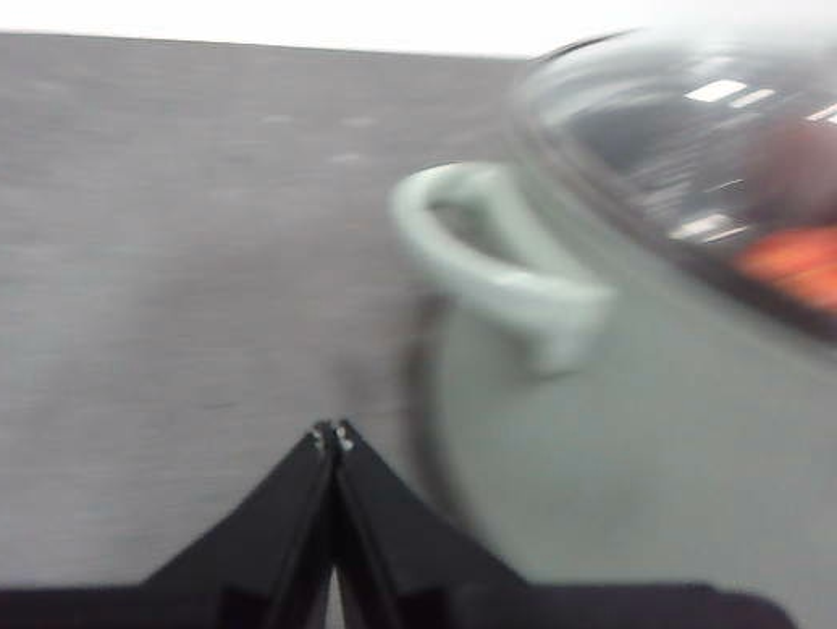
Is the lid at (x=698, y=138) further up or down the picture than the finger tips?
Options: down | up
up

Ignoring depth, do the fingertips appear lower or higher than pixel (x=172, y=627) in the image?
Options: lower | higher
higher

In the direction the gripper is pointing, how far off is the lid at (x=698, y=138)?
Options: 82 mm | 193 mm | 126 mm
193 mm

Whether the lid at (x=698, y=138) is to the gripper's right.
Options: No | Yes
Yes

